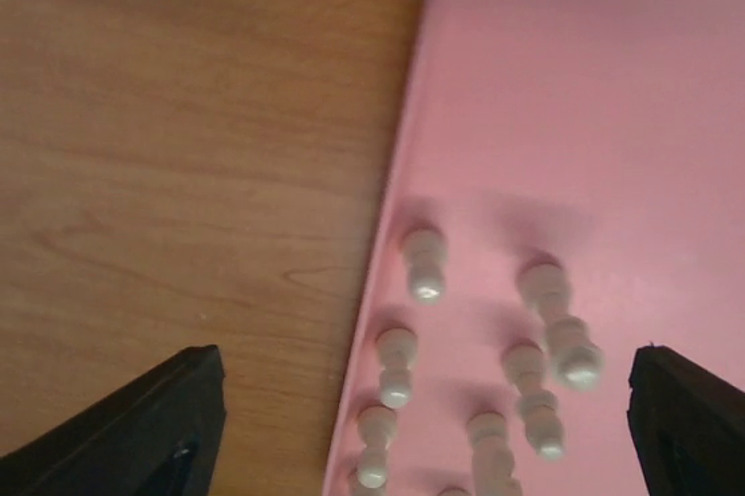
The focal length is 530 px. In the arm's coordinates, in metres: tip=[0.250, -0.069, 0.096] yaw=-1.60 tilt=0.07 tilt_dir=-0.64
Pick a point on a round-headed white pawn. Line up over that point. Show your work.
Round-headed white pawn: at (424, 247)
Going straight down, the gripper lands at: (417, 202)
Gap right in the picture ≈ 0.001 m
Gap up in the picture ≈ -0.013 m
Picture right, in the arm's axes = (cos(yaw), sin(yaw)) = (cos(-1.60), sin(-1.60)) = (-0.029, -1.000)
Picture up, in the arm's axes = (-sin(yaw), cos(yaw)) = (1.000, -0.029)
Move = gap right × picture right + gap up × picture up = 0.001 × (-0.029, -1.000) + (-0.013) × (1.000, -0.029) = (-0.013, -0.001) m
New position = tip + move = (0.250, -0.069) + (-0.013, -0.001) = (0.237, -0.070) m
Distance to move = √((-0.013)² + (-0.001)²) = 0.013 m
Lined up before moving (within 0.02 m)? 0.013 < 0.02, so yes
